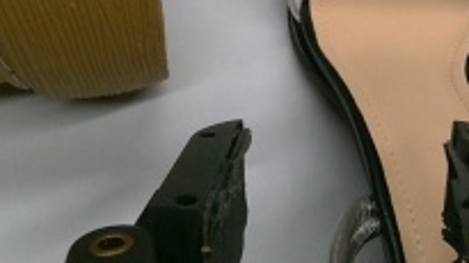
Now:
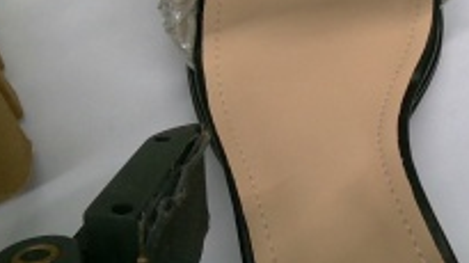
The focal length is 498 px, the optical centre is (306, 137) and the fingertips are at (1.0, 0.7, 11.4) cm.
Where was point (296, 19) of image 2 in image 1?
out of view
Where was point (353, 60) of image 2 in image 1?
[426, 29]
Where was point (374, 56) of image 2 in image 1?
[442, 29]
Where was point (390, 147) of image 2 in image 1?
[465, 91]
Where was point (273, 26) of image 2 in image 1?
out of view
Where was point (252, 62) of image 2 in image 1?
[349, 19]
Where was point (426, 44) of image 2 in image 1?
out of view
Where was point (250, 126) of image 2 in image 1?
[352, 60]
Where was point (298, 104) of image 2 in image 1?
[387, 51]
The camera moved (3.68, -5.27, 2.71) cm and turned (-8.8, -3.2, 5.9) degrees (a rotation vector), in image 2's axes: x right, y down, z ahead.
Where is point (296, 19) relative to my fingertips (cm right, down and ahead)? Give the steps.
Same point in image 1: out of view, so can't triangulate
Depth by eye ≈ 16.0 cm
Right of the camera = (x − centre x) × depth / focal length = (296 − 306) × 16.0 / 498 = -0.3 cm
Down from the camera = (y − centre y) × depth / focal length = (19 − 137) × 16.0 / 498 = -3.8 cm
From the fingertips = (right, down, depth) − fingertips = (-0.3, -3.8, 16.0) − (1.0, 0.7, 11.4) = (-1.3, -4.5, 4.6) cm
Between the fingers? no
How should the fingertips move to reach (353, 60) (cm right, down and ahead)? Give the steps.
Same point in image 1: (426, 29)
Lens distortion: small
With the camera's turn undone = (426, 29) rotated by (8.8, 3.2, -5.9) degrees = (446, -71)
Disparity in y = -71 − 60 = -131 px
Pixels from centre = -71 − 137 = -208 px
Depth = (focal length × move down − pixels from centre × move ahead) / disparity = (498 × (-5.27) − (-208) × 2.71) / (-131) = (-2624.46 − (-563.68)) / (-131) = -2060.78 / (-131) = 15.7 cm
Right of the camera = (x − centre x) × depth / focal length = (353 − 306) × 15.7 / 498 = 1.5 cm
Down from the camera = (y − centre y) × depth / focal length = (60 − 137) × 15.7 / 498 = -2.4 cm
From the fingertips = (right, down, depth) − fingertips = (1.5, -2.4, 15.7) − (1.0, 0.7, 11.4) = (0.5, -3.1, 4.3) cm
Between the fingers? no
